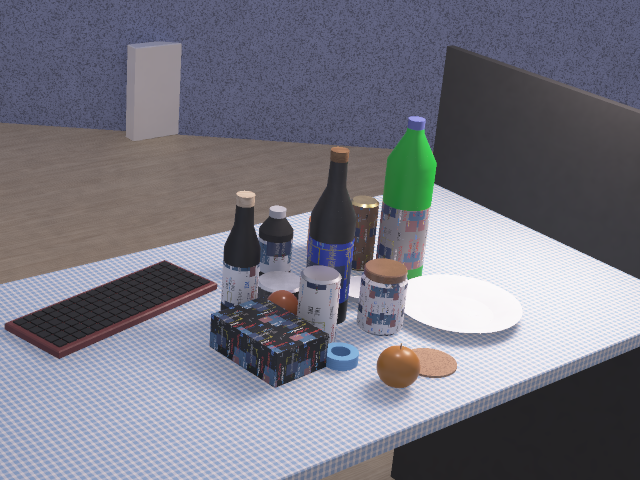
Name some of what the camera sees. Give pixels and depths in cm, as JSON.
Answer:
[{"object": "bottle", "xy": [275, 242], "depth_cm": 208.5}, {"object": "box", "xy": [268, 341], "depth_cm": 178.9}]

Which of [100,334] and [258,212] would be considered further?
[258,212]

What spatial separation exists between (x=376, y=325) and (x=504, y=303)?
10.71 inches

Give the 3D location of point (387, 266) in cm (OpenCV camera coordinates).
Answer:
(11.2, 4.4, 195.2)

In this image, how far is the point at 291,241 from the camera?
6.905 feet

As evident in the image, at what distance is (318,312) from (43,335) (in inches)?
17.04

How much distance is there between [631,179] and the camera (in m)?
2.233

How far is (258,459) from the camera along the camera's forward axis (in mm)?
1606

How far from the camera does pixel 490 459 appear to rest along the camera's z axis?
268.8 cm

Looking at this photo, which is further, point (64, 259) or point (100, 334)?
point (64, 259)

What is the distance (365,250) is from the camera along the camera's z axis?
2.171 meters

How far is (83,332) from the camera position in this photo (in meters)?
1.856

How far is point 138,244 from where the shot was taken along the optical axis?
4.145 m

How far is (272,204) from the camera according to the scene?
15.073 ft

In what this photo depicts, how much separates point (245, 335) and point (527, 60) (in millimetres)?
3658

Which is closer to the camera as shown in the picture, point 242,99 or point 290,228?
point 290,228

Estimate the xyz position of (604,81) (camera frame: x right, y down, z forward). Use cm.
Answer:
(127.0, -70.8, 523.9)

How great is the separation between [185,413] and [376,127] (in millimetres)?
3692
